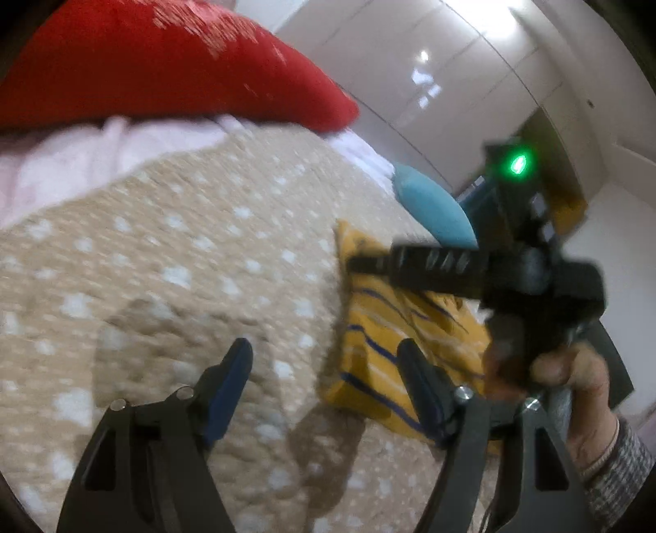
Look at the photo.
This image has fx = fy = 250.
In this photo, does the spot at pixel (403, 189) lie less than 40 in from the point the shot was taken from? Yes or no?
Yes
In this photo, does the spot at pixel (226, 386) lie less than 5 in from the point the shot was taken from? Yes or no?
Yes
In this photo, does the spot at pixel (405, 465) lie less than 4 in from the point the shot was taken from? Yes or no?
No
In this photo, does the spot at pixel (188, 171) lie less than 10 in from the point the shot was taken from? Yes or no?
Yes
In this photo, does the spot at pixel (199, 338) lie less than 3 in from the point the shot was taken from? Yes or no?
No
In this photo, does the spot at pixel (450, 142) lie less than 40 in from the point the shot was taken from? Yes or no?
No
